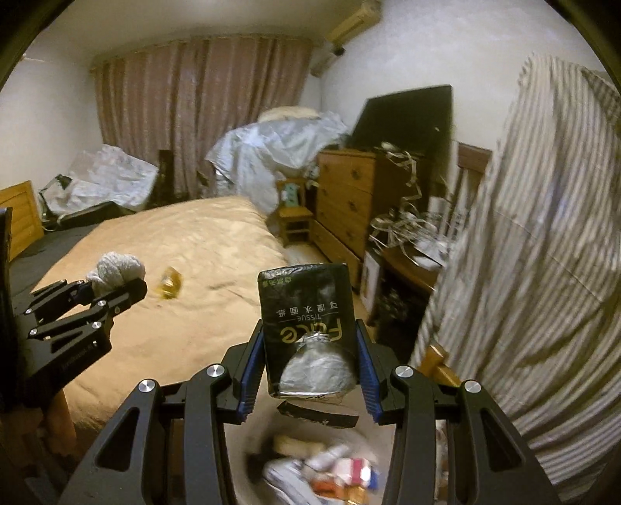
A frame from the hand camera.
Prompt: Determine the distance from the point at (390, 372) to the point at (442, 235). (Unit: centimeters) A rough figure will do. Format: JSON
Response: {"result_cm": 97}

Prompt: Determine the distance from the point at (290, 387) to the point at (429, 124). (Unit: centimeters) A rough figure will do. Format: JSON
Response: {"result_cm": 139}

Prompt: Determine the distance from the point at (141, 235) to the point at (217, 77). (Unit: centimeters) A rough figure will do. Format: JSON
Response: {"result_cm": 218}

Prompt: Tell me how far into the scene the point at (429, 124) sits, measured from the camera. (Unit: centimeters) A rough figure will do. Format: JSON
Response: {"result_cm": 101}

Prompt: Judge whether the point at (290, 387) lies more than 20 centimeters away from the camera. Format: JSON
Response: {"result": false}

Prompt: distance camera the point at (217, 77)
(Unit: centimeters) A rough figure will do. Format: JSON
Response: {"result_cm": 188}

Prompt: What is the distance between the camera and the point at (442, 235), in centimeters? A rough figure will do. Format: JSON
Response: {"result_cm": 88}

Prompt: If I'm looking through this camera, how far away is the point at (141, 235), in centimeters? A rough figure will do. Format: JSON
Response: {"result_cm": 88}

